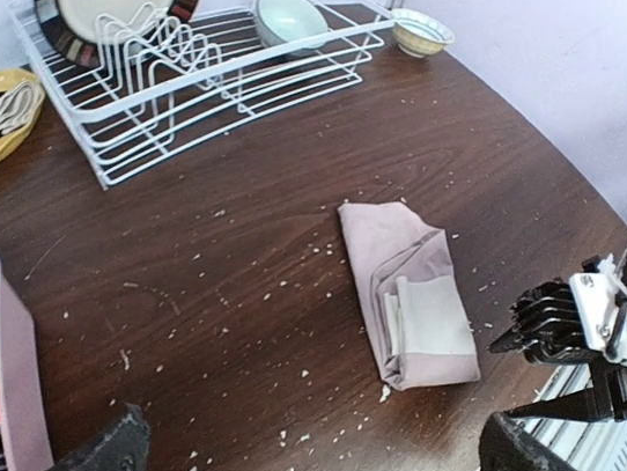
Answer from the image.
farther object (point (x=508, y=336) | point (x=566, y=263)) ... Point (x=566, y=263)
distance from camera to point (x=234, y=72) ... 18.8 inches
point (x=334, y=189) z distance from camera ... 15.7 inches
